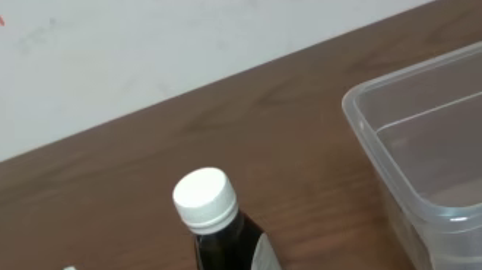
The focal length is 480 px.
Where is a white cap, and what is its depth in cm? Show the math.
Location: (205, 193)
Endpoints: (191, 172), (220, 229)
Size in the image = √((220 − 191)² + (229 − 172)²) = 64 px
True size ≈ 3.3 cm
Distance = focal length × true size ÷ size in the image = 480 × 3.3 ÷ 64 = 24.8 cm
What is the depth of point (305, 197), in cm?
38.1
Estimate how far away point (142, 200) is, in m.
0.453
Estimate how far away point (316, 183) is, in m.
0.393
